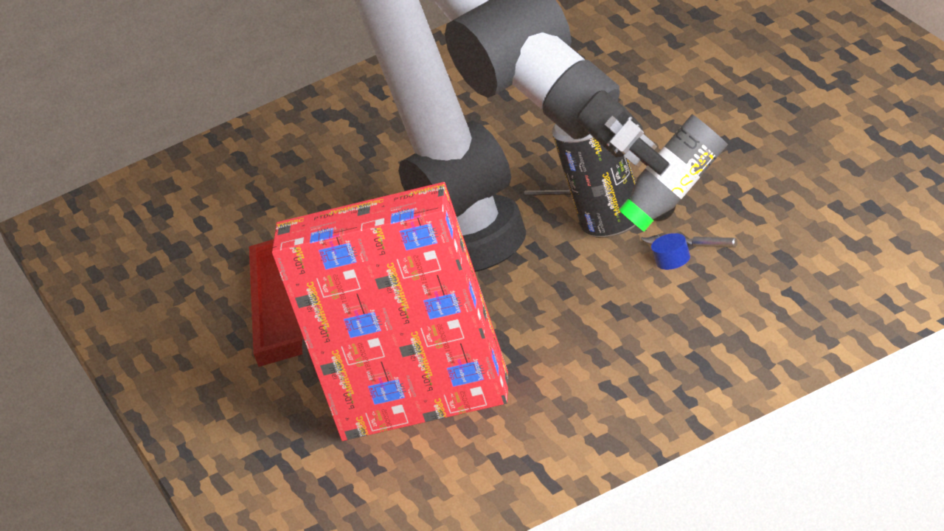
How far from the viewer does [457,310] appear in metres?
2.88

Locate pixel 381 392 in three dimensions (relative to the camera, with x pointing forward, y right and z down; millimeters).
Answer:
(2933, -85, 120)

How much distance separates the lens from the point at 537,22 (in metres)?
2.78

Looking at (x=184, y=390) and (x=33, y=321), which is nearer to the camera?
(x=184, y=390)

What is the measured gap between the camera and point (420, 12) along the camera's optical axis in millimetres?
3076

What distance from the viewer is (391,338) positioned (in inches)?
114.24

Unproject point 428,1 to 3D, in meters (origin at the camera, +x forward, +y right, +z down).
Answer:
(5.411, -0.077, -0.461)

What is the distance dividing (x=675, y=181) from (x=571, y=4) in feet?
3.00

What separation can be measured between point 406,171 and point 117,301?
385mm

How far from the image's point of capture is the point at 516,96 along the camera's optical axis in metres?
3.46

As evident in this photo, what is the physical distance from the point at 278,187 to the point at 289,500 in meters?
0.62

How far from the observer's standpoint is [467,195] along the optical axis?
123.15 inches

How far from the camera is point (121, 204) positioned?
11.527 feet

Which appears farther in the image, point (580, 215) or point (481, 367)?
point (580, 215)

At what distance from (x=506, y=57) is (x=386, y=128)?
2.385 feet

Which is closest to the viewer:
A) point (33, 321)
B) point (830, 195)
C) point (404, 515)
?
point (404, 515)

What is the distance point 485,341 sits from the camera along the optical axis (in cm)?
290.1
